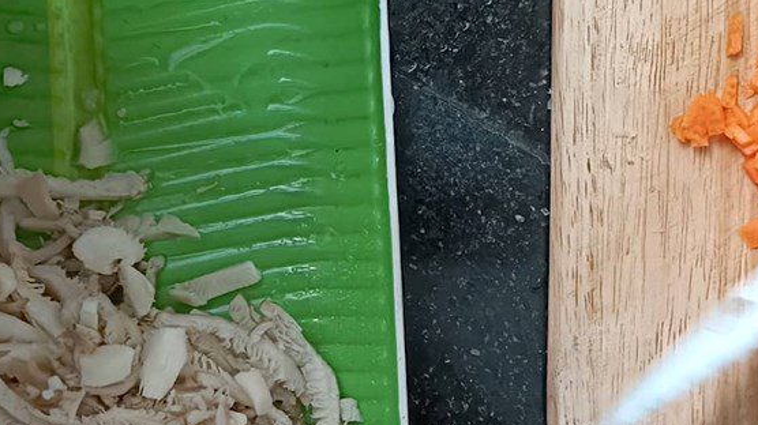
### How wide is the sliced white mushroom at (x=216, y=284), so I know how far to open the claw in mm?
The sliced white mushroom at (x=216, y=284) measures 6 millimetres across.

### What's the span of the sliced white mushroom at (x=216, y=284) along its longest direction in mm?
The length of the sliced white mushroom at (x=216, y=284) is about 23 millimetres.

